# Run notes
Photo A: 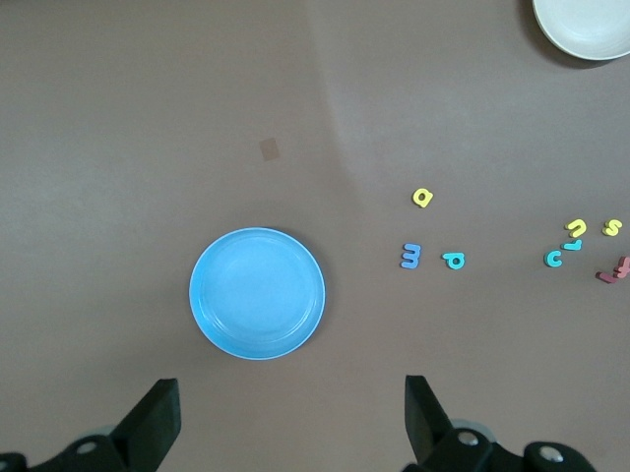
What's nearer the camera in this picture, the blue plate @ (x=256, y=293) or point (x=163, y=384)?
point (x=163, y=384)
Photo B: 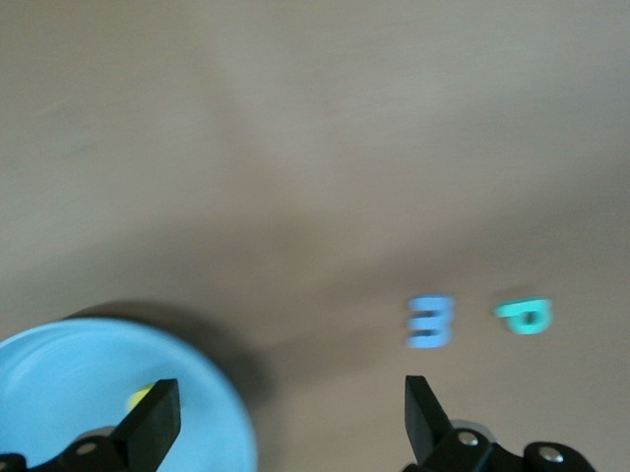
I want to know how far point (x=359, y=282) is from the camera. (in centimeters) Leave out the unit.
25.5
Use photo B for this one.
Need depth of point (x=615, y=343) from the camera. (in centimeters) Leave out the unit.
27.0
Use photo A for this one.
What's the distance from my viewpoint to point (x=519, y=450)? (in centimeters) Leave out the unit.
61.2
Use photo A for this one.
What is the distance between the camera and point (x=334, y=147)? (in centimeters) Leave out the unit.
55.7
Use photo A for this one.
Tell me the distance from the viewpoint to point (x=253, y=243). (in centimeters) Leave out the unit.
56.5
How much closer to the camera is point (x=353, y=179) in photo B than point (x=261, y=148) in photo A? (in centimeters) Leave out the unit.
31.5
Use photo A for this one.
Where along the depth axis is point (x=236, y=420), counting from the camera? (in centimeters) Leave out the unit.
60.4
